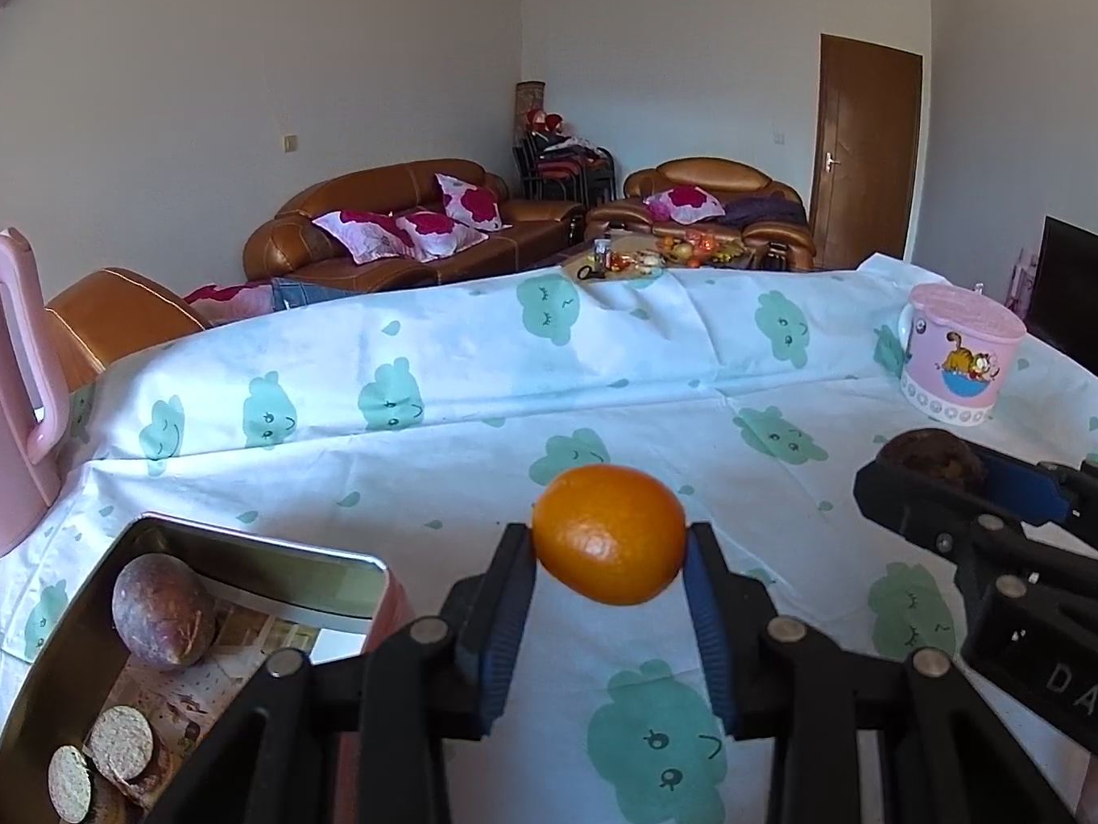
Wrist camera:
Given that the pink tin near (959, 339) won't move, must the orange near (606, 524) go left or right to reach it? Right
Is a finger opening of 0.081 metres too small for the orange near (606, 524)? Write 1 for yes and 0 for no. 0
If the pink tin near (959, 339) were pushed to the orange near (606, 524), would it move closer to the viewer or farther from the viewer? Closer
